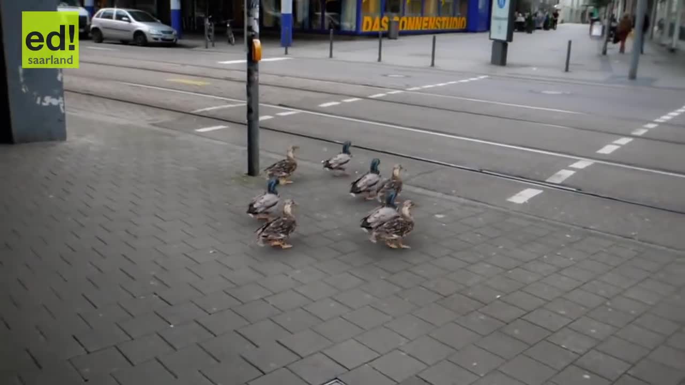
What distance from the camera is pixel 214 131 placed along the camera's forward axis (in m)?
12.2

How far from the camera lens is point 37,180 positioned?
27.1ft

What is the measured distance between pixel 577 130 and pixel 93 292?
1017 centimetres

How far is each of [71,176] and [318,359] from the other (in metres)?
5.42

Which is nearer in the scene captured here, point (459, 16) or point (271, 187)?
point (271, 187)

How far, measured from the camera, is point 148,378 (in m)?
4.05

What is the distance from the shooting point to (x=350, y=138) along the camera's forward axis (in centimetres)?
1186

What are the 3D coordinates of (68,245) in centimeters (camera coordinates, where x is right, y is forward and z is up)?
(-253, 618, -49)

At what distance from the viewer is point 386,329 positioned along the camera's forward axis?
4.78 meters

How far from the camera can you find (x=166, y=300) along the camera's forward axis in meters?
5.11

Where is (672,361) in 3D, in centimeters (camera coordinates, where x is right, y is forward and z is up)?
(222, 450, -113)

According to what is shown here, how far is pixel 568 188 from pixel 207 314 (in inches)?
224

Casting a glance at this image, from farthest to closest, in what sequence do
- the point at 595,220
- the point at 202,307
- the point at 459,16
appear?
the point at 459,16
the point at 595,220
the point at 202,307

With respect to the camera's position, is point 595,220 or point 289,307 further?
point 595,220

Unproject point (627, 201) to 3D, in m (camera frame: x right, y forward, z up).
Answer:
(3.55, 8.35, -0.12)

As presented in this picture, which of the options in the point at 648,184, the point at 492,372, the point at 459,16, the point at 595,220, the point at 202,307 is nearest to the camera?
the point at 492,372

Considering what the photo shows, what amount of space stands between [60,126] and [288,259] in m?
6.07

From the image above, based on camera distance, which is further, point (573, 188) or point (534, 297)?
point (573, 188)

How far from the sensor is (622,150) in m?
11.2

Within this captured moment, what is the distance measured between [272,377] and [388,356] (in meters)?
0.79

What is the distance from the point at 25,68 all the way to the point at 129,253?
17.7ft

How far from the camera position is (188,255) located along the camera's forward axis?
19.8 ft

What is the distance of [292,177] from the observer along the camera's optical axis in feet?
29.4
